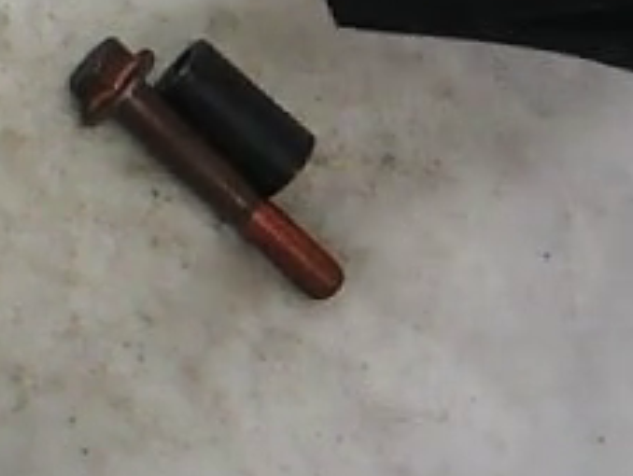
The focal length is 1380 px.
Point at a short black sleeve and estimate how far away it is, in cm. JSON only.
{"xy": [231, 113], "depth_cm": 28.7}
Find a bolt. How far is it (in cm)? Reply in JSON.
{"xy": [205, 166], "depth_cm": 28.6}
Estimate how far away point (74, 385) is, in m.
0.269
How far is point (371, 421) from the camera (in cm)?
30.1
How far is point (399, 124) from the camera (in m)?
0.329
